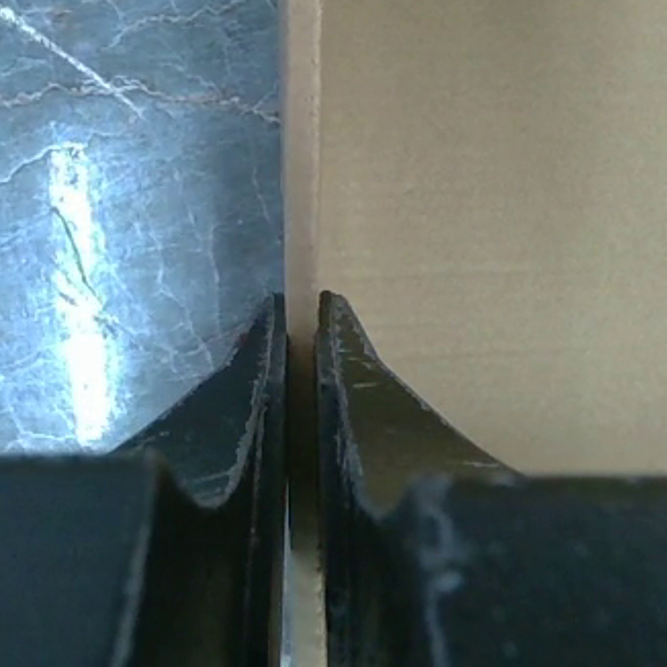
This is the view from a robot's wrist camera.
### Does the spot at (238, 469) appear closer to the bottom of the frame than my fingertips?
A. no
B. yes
B

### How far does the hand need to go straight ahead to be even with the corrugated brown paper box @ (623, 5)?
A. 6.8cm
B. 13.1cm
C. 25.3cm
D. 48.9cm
A

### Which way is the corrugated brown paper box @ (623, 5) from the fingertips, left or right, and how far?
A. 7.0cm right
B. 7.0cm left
A

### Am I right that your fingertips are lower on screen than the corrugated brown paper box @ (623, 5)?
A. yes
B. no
A

